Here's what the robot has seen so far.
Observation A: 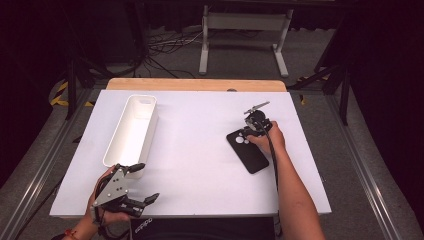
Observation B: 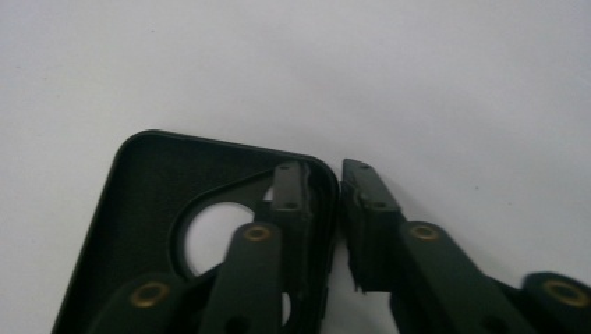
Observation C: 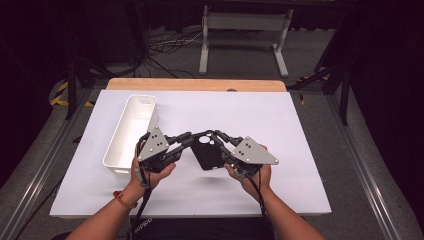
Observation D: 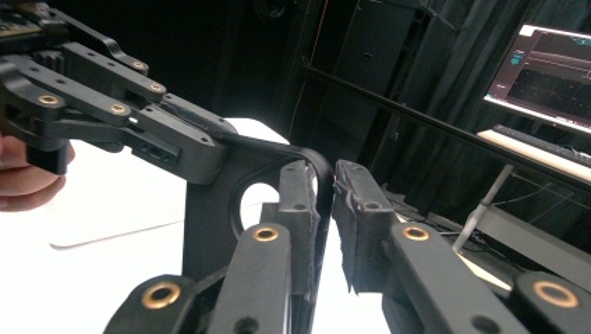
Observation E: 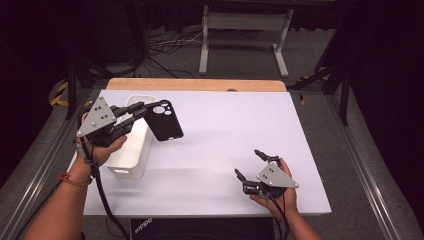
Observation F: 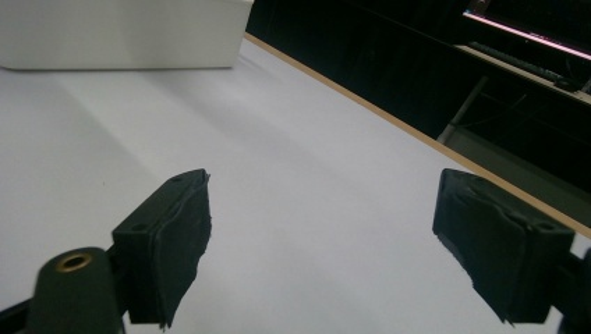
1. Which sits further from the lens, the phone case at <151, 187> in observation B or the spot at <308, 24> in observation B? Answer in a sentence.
As for the spot at <308, 24> in observation B and the phone case at <151, 187> in observation B, the farther away is the spot at <308, 24> in observation B.
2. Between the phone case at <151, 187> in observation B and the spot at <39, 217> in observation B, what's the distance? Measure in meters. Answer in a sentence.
The estimated distance from the spot at <39, 217> in observation B to the phone case at <151, 187> in observation B is 0.052 m.
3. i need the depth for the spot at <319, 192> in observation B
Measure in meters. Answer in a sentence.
Relative to the camera, the spot at <319, 192> in observation B sits at a depth of 0.094 m.
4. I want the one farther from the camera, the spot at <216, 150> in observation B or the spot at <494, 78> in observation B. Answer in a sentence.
Comparing how far the spot at <216, 150> in observation B and the spot at <494, 78> in observation B are from the camera, the farther is the spot at <494, 78> in observation B.
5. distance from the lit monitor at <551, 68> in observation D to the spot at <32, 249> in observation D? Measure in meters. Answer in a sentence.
The spot at <32, 249> in observation D lies at a distance from the lit monitor at <551, 68> in observation D of about 1.761 m.
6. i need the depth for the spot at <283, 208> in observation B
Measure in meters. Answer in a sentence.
Looking through the camera, the spot at <283, 208> in observation B is about 0.073 m away.
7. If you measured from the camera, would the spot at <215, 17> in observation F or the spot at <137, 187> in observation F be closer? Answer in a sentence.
Of the spot at <215, 17> in observation F and the spot at <137, 187> in observation F, the one in front from the camera's view is the spot at <137, 187> in observation F.
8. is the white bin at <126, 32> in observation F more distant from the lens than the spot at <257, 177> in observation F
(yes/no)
yes
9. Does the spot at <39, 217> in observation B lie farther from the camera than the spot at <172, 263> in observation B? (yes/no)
yes
